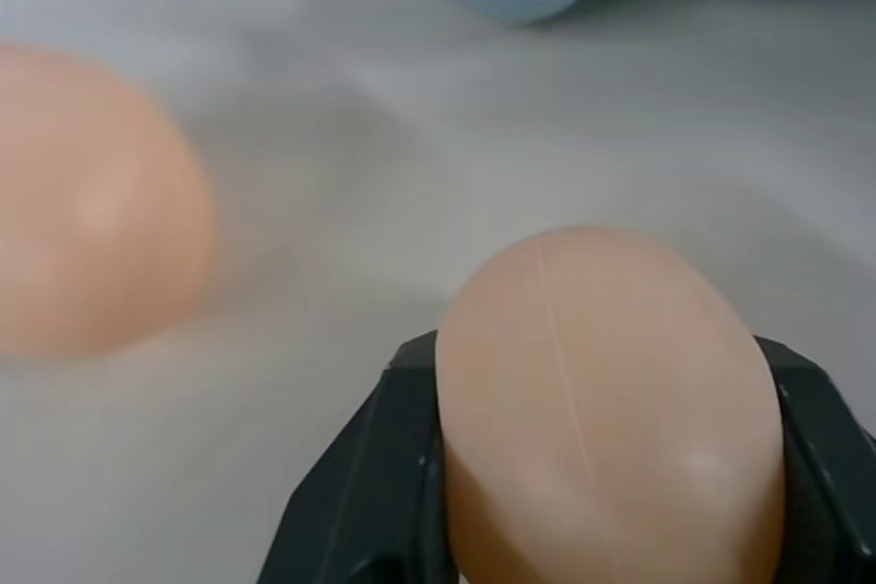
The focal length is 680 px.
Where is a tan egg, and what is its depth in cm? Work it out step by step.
Pixel: (608, 407)
Opposite edges: (447, 467), (779, 441)
Size in pixels = √((779 - 447)² + (467 - 441)²) = 333 px
Physical size ≈ 3.3 cm
Depth = focal length · physical size / size in pixels = 680 · 3.3 / 333 = 6.7 cm
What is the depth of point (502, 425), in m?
0.066
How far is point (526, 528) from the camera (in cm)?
6.2
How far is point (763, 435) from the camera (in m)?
0.066
